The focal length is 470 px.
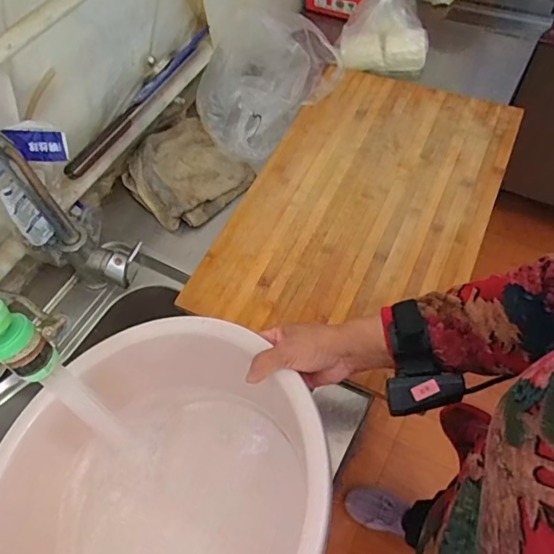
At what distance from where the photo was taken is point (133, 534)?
20.96 inches

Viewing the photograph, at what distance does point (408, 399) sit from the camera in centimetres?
43.1

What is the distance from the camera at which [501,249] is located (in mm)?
1645

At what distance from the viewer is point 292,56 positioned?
810 mm

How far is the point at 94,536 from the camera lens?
1.728ft

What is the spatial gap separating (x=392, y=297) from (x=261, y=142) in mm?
364

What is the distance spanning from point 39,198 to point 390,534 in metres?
1.13

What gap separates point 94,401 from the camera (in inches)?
20.63

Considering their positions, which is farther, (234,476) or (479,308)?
(234,476)

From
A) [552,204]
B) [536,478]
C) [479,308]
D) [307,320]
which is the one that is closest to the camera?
[536,478]

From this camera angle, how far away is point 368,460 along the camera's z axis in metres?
1.33

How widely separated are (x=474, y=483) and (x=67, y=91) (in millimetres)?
696

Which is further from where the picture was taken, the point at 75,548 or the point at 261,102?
the point at 261,102

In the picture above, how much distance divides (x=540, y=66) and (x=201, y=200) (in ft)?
2.75

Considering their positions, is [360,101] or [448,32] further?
[448,32]

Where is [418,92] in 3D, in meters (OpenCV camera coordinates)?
(0.252, -0.328, 0.835)

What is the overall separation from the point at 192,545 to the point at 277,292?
0.32 meters

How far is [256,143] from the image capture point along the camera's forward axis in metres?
0.82

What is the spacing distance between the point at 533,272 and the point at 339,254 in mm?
296

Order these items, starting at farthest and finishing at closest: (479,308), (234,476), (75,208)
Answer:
(75,208) > (234,476) > (479,308)

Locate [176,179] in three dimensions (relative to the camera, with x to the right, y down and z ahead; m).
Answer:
(-0.165, -0.159, 0.767)

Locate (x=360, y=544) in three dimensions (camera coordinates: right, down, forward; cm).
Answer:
(21.3, 68.3, 120.0)

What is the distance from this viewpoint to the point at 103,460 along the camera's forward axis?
0.56 meters
